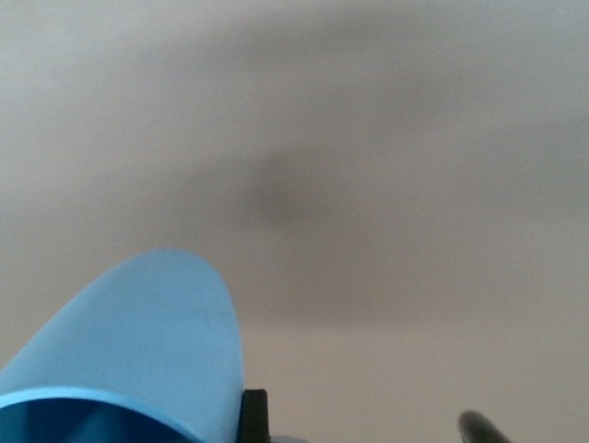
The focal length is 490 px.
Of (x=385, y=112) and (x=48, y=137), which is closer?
(x=385, y=112)

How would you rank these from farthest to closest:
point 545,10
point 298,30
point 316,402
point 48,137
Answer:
point 316,402, point 48,137, point 298,30, point 545,10

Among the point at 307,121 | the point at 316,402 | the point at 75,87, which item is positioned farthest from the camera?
the point at 316,402

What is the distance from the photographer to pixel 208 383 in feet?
0.416

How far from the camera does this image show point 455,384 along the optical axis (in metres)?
0.430

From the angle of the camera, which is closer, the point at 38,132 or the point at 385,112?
the point at 385,112

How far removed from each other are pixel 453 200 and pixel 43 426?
0.978 feet

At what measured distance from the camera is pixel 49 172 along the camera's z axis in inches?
17.82

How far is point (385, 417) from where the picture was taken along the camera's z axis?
46.9cm

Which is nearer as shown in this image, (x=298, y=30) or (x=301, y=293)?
(x=298, y=30)

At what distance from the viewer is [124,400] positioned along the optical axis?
0.104 meters

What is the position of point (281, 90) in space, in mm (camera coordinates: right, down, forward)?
(-10, -96, 360)

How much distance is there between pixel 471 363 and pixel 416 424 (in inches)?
3.66

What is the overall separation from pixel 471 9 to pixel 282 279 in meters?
0.252

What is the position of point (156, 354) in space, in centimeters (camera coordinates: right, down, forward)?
(-3.5, 3.4, 12.1)

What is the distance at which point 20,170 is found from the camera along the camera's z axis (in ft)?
1.511

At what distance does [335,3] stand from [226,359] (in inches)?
10.36

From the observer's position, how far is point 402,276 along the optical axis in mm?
399

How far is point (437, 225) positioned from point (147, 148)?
247 millimetres

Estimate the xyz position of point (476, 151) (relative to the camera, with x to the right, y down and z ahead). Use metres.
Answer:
(0.126, -0.048, 0.342)

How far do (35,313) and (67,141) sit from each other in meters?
0.232

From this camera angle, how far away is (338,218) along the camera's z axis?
39.2cm

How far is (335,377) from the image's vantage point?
465 mm
